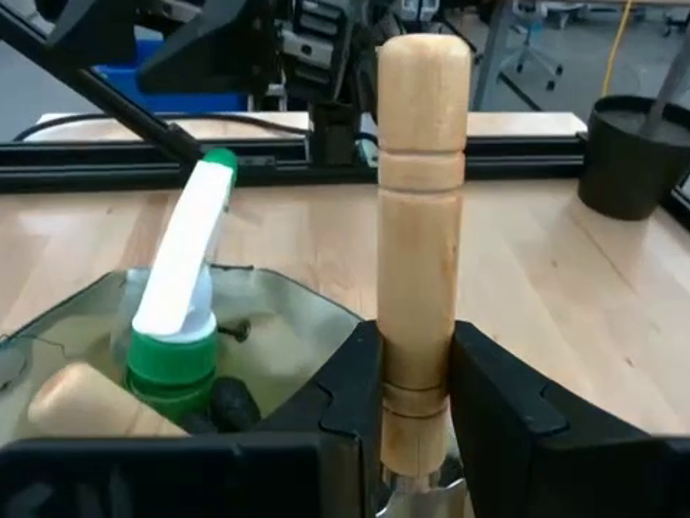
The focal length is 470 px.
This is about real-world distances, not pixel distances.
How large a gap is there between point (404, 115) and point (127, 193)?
1.532ft

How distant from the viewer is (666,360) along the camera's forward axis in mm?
344

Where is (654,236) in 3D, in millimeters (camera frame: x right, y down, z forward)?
(323, -23, 467)

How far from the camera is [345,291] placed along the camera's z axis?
390 mm

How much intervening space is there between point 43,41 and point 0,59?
3.184 meters

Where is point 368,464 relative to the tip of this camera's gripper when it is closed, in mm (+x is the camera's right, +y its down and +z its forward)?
(-12, 11, -38)

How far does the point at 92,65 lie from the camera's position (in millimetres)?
237

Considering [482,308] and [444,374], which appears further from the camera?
[482,308]

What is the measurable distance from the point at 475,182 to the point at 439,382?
468 millimetres

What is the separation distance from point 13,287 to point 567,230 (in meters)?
0.504

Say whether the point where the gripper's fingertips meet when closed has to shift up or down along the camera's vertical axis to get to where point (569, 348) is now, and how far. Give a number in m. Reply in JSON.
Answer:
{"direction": "down", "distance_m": 0.050}

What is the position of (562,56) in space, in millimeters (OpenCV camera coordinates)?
(1779, -1648, 3708)

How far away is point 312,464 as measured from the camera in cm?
3.5

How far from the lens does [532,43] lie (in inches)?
145.56

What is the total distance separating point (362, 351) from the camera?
8.7 cm

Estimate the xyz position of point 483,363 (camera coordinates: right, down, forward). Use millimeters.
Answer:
(24, 18, 79)

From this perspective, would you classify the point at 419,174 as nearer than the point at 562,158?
Yes

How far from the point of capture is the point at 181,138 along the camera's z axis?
475mm

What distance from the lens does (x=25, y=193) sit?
0.481 m

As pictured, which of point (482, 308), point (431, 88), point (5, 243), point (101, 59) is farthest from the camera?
point (5, 243)

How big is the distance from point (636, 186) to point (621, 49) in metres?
4.448

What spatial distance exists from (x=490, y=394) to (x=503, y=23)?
8.347ft

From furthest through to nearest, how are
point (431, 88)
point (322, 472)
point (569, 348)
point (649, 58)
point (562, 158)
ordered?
point (649, 58) > point (562, 158) > point (569, 348) > point (431, 88) > point (322, 472)

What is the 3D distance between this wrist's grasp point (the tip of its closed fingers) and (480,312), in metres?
0.286

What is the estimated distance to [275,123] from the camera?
0.607 meters

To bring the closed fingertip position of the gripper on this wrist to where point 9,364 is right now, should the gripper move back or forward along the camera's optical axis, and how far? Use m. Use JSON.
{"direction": "forward", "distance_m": 0.047}

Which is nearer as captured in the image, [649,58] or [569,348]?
[569,348]
